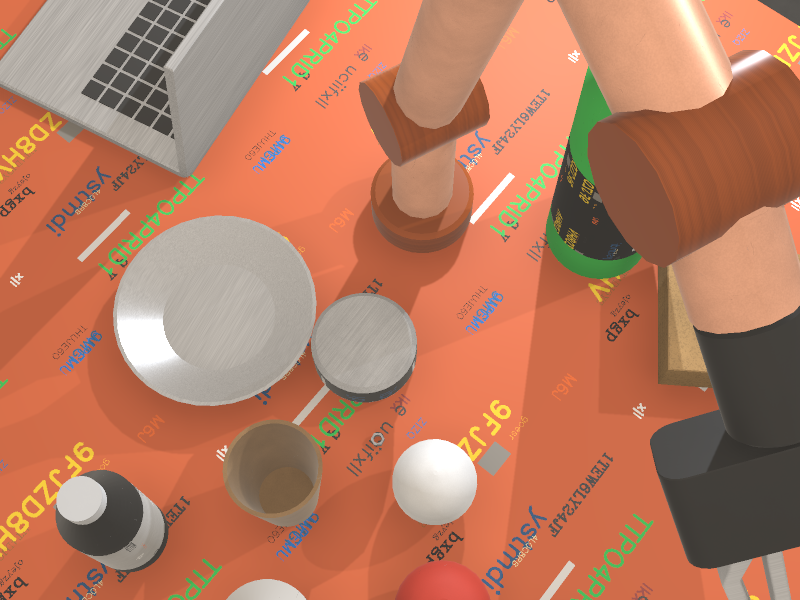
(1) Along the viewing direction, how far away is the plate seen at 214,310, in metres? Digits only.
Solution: 0.934
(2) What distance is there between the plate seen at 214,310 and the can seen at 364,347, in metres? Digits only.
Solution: 0.138
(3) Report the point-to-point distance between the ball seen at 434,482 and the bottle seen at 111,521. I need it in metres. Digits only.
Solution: 0.230
